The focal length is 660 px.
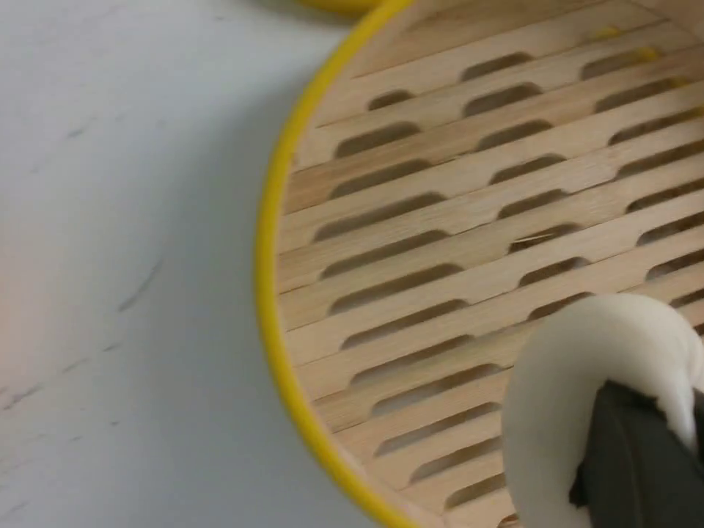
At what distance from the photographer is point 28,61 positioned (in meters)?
0.28

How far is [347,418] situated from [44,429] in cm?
12.3

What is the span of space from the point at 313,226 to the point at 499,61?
99mm

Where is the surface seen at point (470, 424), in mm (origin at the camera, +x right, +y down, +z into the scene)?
(45, 61, 248)

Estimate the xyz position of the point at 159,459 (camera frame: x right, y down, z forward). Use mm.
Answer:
(-77, 79, 271)

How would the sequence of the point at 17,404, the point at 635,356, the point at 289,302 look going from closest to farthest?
1. the point at 635,356
2. the point at 289,302
3. the point at 17,404

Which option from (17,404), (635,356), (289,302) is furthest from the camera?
(17,404)

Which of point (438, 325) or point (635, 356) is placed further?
point (438, 325)

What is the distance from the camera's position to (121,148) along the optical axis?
282 mm

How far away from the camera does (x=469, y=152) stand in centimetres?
26.0

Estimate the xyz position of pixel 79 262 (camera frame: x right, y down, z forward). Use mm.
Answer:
(-111, 0, 277)

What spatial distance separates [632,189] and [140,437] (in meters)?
0.22

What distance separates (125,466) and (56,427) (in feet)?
0.10

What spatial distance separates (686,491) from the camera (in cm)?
8.4

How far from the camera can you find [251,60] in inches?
11.29

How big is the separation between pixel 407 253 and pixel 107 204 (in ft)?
0.41

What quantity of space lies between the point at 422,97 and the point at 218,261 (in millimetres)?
106

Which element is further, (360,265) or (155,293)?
(155,293)

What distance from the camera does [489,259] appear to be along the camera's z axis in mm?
255

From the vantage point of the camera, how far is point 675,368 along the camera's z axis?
10.1 cm

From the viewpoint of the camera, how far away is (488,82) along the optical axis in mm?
261

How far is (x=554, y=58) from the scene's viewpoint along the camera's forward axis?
0.26 metres
